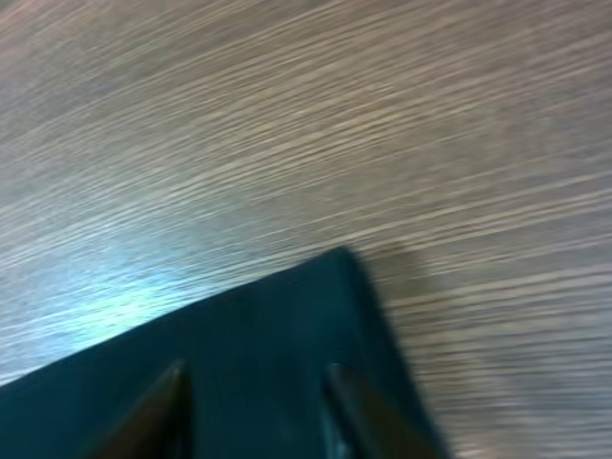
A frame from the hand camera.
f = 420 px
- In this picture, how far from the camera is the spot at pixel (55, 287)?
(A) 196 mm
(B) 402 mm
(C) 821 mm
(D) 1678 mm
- A
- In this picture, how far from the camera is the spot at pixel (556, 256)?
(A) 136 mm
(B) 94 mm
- A
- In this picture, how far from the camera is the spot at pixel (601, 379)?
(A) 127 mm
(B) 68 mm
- A
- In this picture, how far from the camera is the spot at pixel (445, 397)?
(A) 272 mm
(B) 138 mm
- B
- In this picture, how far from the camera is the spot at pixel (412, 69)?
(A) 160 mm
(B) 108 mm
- A
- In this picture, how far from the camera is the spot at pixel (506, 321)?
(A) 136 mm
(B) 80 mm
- A
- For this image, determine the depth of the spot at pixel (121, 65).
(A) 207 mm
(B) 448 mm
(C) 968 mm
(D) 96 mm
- A
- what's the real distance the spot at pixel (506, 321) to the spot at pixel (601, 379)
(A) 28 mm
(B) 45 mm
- A
